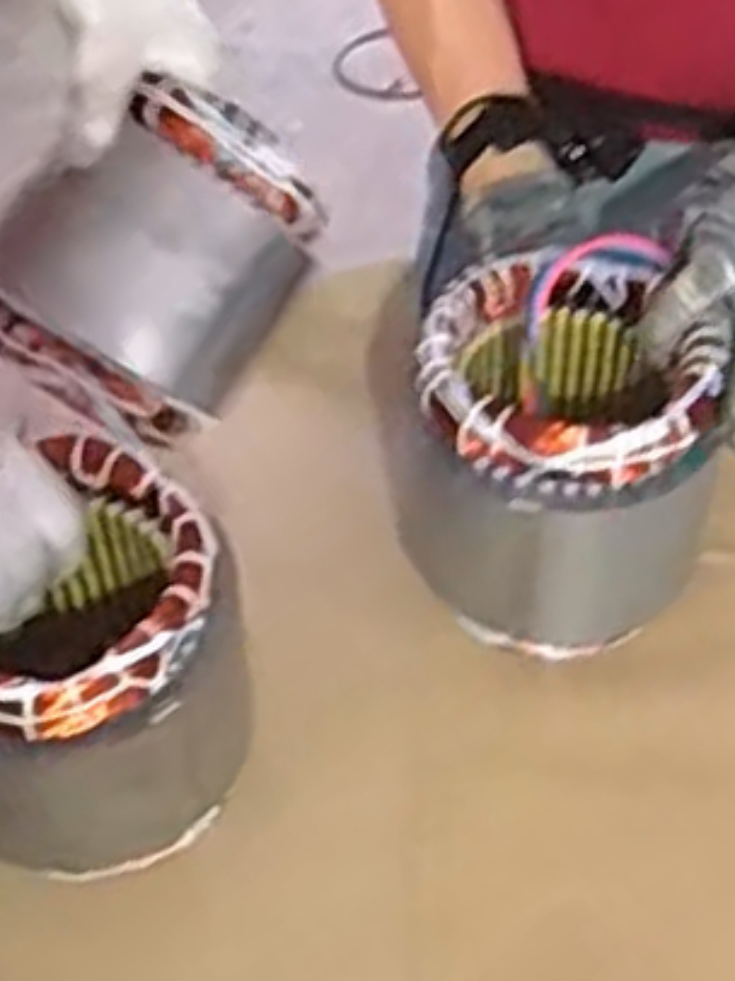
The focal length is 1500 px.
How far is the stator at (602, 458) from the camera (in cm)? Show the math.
Opposite edges: (591, 241), (589, 654)
True size: about 20.7 cm
Size in pixels = sqrt((591 - 589)^2 + (654 - 241)^2) = 413 px
Depth = focal length * true size / size in pixels = 1500 * 20.7 / 413 = 75.2 cm
